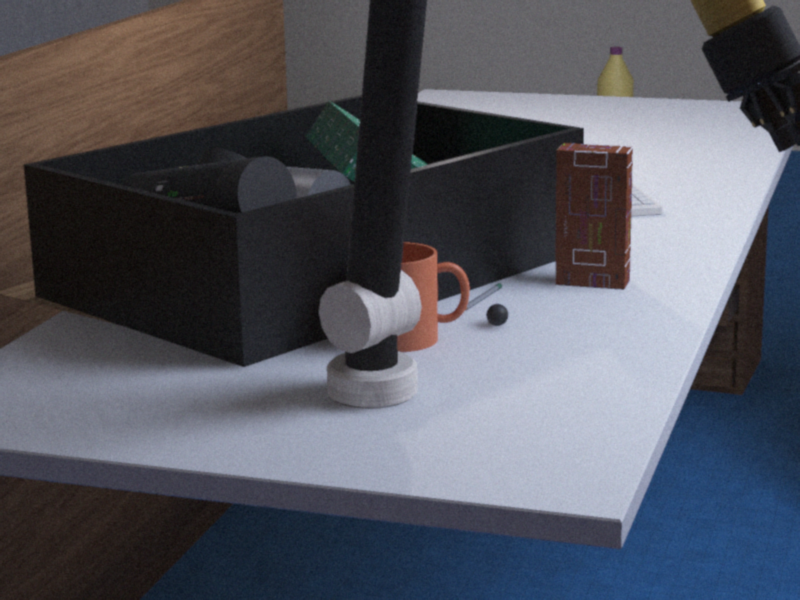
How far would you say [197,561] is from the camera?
3.157 metres

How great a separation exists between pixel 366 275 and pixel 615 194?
0.484m

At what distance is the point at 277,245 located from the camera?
1819 mm

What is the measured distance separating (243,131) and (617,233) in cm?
55.0

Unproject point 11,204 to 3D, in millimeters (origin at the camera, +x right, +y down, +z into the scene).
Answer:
(-583, -143, 2487)

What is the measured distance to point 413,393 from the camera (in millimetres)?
1715

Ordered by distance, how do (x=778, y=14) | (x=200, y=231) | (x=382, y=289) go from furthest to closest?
1. (x=200, y=231)
2. (x=382, y=289)
3. (x=778, y=14)

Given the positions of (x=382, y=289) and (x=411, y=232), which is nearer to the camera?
(x=382, y=289)

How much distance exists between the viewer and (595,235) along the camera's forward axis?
205.6 cm

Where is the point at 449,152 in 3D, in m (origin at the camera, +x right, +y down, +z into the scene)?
(0.070, -0.208, 2.341)

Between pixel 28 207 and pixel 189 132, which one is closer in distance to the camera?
pixel 28 207

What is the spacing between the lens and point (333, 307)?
1687 mm

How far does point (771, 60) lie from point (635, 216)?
3.640 ft

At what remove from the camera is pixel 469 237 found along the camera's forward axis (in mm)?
2052

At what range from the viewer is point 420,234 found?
1985mm

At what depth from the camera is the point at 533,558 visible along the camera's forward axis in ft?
10.308

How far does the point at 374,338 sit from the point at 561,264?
47.4cm
